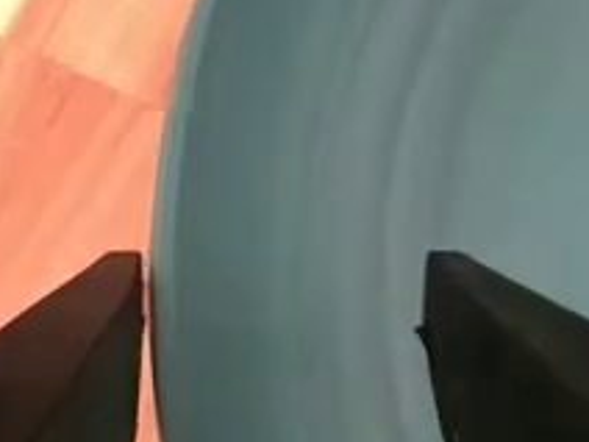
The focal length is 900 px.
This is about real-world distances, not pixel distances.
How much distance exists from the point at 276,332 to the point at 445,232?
35 millimetres

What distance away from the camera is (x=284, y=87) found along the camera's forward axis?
0.426 feet

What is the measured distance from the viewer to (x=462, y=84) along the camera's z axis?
0.484 ft

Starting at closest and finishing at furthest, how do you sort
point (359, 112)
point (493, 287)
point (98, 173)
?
1. point (493, 287)
2. point (359, 112)
3. point (98, 173)

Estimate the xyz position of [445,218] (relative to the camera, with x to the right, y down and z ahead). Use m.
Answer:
(0.024, -0.001, 0.146)

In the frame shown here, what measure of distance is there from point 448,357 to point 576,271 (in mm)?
59

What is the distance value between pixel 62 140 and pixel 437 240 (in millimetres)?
78

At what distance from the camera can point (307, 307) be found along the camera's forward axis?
0.131 meters

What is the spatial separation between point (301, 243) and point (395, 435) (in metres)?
0.031

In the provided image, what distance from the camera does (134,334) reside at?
9.2cm

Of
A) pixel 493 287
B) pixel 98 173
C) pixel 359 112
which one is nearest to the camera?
pixel 493 287

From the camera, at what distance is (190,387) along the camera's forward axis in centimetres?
11.3

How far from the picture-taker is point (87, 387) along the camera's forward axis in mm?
75

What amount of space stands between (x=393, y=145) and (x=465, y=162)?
0.013 meters

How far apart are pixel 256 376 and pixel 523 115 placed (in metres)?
0.064

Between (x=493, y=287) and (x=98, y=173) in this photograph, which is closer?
(x=493, y=287)

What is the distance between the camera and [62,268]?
0.170 metres

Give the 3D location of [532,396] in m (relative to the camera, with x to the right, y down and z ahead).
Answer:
(0.020, 0.015, 0.082)

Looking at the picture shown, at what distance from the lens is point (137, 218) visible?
172mm

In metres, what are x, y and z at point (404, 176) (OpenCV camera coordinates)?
(0.017, -0.007, 0.143)

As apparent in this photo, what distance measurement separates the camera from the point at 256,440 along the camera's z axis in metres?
0.121

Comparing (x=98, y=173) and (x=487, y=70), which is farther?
(x=98, y=173)
